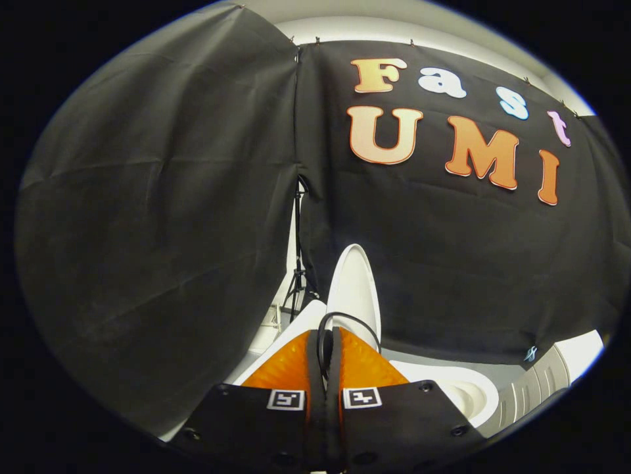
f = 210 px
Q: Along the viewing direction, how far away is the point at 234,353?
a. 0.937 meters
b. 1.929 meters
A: a. 0.937 meters
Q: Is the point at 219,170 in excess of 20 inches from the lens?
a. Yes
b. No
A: a. Yes
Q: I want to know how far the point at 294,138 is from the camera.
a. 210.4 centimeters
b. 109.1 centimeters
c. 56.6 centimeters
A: b. 109.1 centimeters
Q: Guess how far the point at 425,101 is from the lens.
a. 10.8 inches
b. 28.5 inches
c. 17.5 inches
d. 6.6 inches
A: b. 28.5 inches
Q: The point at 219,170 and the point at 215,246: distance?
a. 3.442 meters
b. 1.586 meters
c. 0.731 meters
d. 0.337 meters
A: d. 0.337 meters
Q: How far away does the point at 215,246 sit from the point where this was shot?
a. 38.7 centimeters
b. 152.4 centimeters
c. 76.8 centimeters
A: c. 76.8 centimeters
